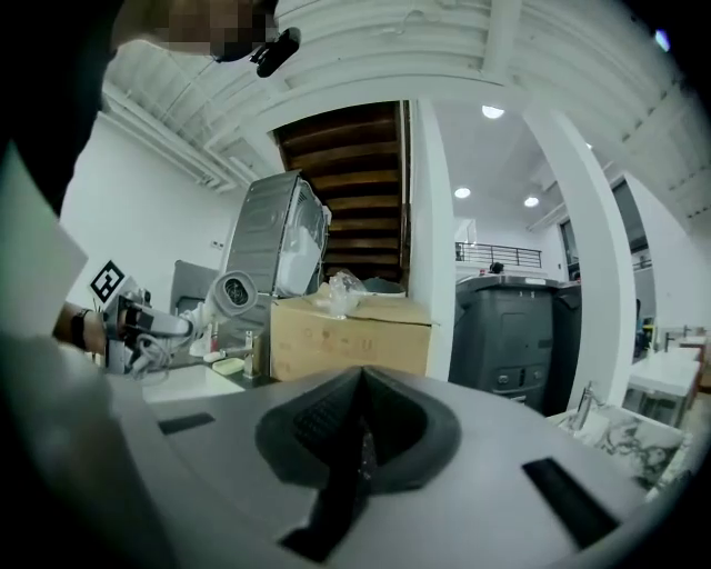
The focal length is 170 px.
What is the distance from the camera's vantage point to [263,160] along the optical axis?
1552mm

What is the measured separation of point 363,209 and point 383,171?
1.562 feet

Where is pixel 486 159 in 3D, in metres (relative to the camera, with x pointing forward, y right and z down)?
(2.169, 2.238, -2.197)

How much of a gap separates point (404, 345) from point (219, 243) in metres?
2.813

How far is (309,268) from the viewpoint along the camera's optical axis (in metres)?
1.135

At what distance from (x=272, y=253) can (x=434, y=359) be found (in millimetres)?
953

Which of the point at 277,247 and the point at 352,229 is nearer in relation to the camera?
the point at 277,247

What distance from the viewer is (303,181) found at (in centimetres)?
103.5

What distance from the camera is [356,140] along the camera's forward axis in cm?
135.8

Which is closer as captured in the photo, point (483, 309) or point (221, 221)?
point (483, 309)

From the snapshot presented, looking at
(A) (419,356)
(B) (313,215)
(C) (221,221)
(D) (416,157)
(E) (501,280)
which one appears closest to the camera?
(A) (419,356)

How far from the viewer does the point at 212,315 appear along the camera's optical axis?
203 mm

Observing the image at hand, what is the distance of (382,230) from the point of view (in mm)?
2036

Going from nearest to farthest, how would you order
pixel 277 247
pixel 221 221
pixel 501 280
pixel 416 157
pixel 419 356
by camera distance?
pixel 419 356 < pixel 501 280 < pixel 277 247 < pixel 416 157 < pixel 221 221

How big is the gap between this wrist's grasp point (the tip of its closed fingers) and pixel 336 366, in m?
0.405

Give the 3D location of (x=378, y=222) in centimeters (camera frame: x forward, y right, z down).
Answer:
(198.1, 21.2, -72.8)

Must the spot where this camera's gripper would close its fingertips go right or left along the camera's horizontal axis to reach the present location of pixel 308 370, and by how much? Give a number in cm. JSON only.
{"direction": "left", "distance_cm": 16.0}

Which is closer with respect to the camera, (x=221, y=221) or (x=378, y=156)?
(x=378, y=156)

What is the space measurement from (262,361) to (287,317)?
0.691 feet

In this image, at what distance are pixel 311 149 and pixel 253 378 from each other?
79.78 inches

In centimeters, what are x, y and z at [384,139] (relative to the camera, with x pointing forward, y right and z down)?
(132.3, 23.1, -138.2)

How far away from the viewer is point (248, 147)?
136.5cm

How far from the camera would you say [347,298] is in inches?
24.42

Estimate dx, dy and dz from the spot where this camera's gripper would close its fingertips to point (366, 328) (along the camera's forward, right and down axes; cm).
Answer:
(33.0, 2.0, 7.1)

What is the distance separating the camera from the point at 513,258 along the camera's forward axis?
13.584 feet

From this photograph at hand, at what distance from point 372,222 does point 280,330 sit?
1.777 metres

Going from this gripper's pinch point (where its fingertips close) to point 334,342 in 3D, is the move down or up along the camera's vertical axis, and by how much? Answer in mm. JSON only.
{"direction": "down", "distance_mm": 121}
